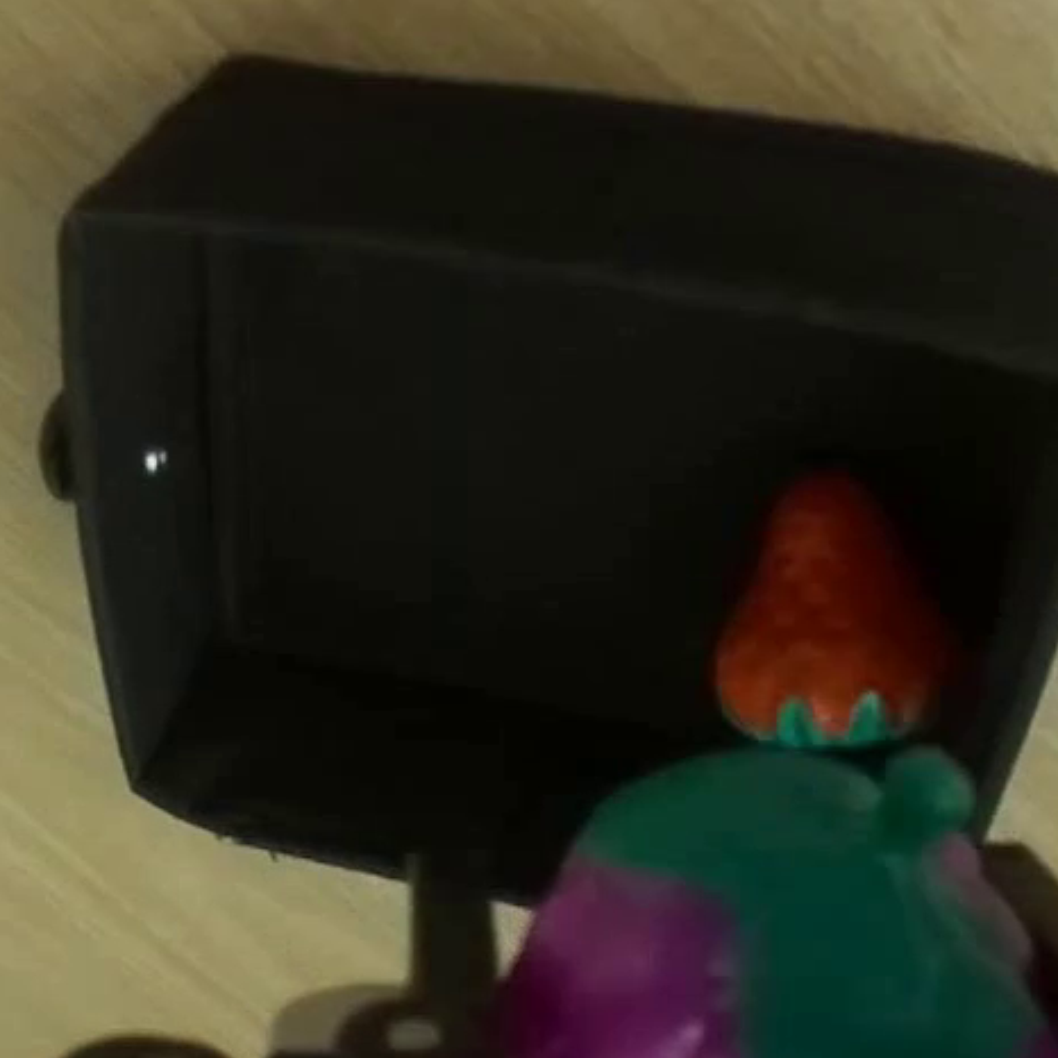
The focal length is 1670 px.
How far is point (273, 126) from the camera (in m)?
0.284
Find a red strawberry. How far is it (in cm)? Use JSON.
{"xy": [829, 614], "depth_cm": 31.8}
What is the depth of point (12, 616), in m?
0.427
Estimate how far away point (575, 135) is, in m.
0.283
